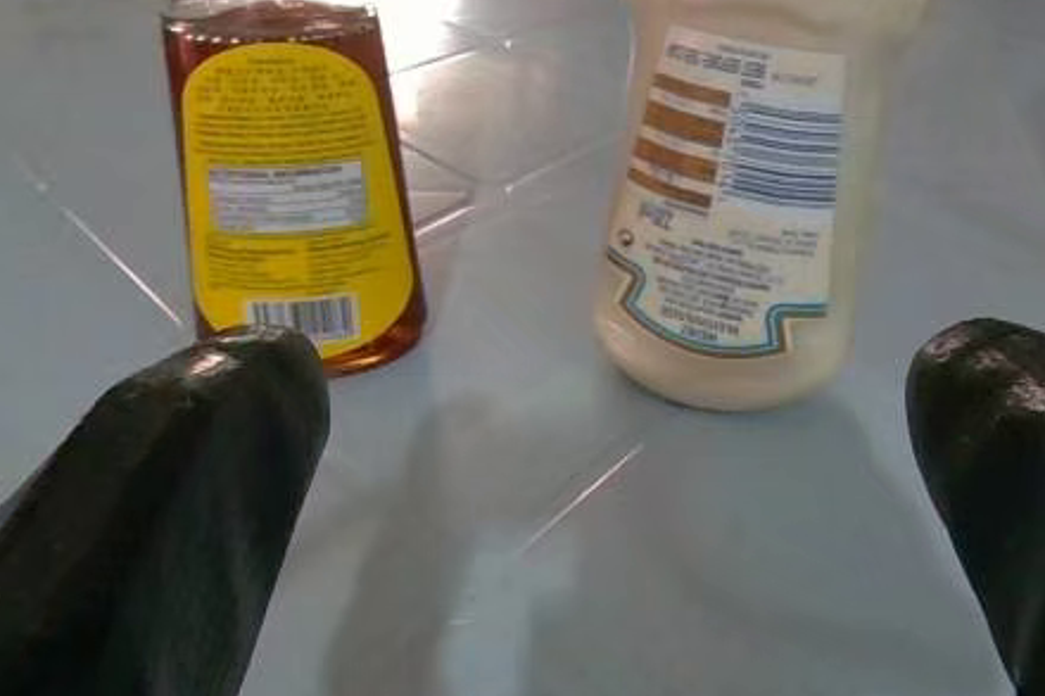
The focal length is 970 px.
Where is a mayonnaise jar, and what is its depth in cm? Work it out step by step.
Location: (751, 110)
Edge pixels: (630, 68), (889, 85)
Apparent span = sqrt((889 - 630)**2 + (85 - 68)**2) = 260 px
Physical span ~ 5.1 cm
Distance from the camera = focal length * physical span / apparent span = 970 * 5.1 / 260 = 19.0 cm
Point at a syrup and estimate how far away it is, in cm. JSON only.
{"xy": [286, 155], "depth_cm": 20.4}
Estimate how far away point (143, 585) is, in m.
0.064
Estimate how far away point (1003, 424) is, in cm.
8.4
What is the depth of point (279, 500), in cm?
9.1
